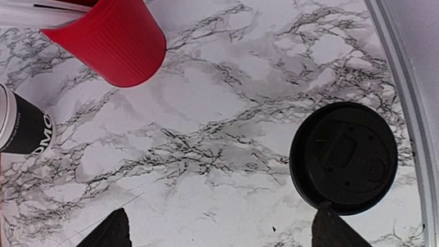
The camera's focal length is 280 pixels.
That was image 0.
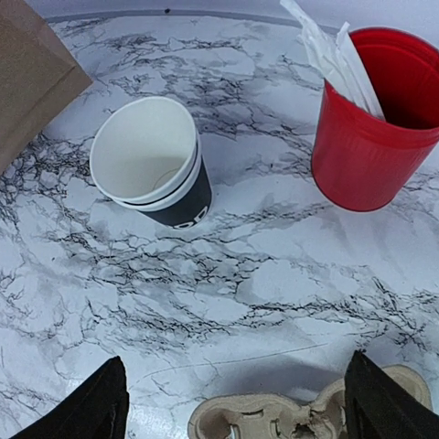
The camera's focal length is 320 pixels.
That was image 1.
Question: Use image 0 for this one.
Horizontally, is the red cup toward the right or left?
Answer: left

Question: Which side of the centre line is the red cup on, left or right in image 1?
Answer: right

